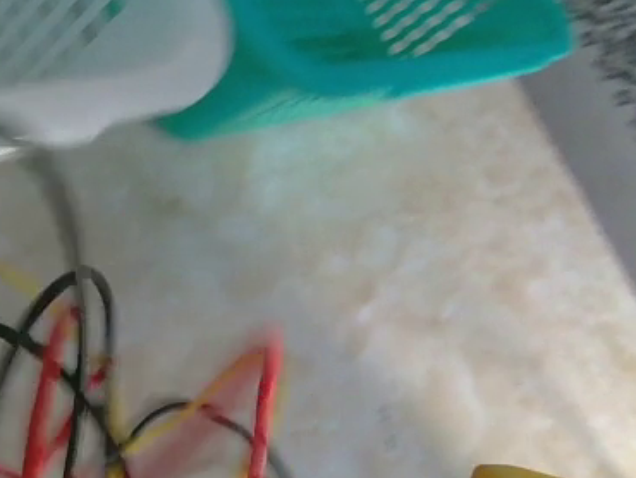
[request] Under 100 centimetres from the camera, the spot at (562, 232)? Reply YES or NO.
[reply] YES
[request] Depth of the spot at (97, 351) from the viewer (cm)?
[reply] about 25.1 centimetres
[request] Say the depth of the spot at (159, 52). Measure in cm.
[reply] about 20.1 centimetres
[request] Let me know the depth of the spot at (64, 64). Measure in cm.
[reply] about 23.6 centimetres
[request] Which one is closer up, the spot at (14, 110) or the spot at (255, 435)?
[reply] the spot at (14, 110)
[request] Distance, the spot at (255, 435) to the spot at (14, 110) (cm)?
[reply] about 17.3 centimetres
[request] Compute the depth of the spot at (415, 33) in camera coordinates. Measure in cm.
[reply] about 44.3 centimetres
